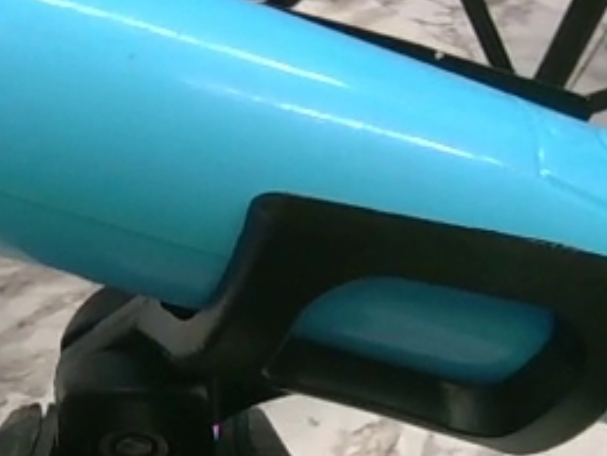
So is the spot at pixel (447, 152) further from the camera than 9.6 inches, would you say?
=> no
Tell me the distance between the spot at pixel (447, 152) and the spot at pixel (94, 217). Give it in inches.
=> Looks like 1.5 inches.
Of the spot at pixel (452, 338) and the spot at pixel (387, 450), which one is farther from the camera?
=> The spot at pixel (387, 450), it's more distant.
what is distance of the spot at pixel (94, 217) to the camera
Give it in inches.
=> It's roughly 3.6 inches from the lens.
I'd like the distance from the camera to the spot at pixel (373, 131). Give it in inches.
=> About 3.8 inches.
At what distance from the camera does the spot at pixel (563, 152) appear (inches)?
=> 4.1 inches, roughly.
